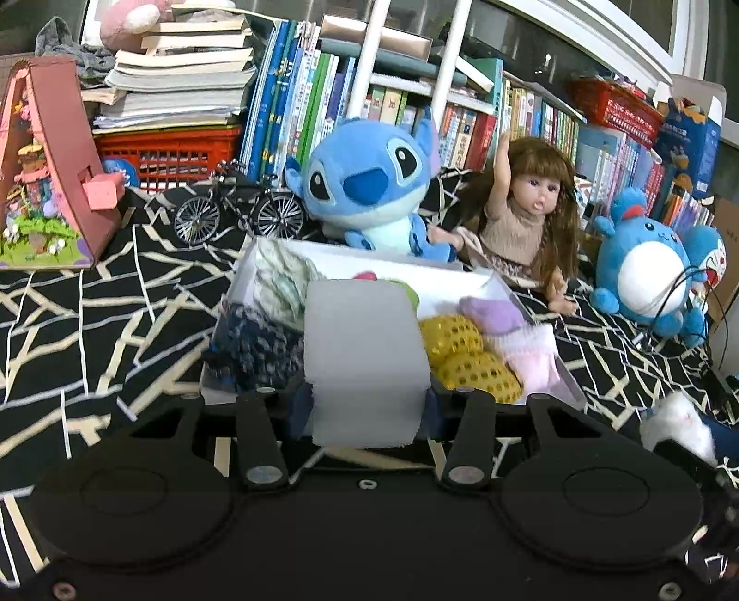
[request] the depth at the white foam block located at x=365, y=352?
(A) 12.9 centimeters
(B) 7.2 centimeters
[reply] A
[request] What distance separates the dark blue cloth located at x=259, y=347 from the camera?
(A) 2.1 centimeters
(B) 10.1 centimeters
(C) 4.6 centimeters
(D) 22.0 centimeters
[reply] D
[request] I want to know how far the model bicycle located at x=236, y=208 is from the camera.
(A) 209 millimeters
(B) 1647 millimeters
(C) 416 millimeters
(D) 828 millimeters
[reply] C
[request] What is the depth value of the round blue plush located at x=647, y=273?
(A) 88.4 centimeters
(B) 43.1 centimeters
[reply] B
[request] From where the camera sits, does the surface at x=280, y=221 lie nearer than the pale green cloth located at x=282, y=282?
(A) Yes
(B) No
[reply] B
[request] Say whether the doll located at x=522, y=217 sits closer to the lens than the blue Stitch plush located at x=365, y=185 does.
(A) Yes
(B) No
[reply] B
